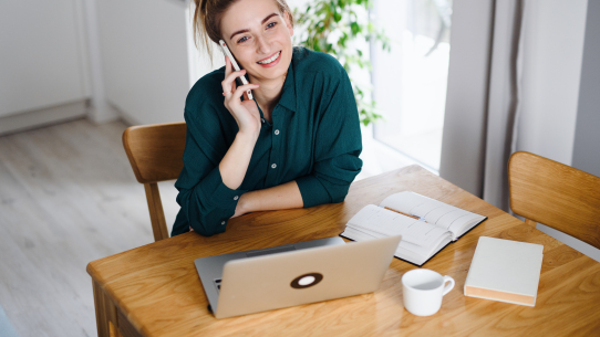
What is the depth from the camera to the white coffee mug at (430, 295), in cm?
111.8
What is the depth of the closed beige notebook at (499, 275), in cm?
121.5
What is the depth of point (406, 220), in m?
1.37
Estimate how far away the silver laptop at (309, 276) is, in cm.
107.1
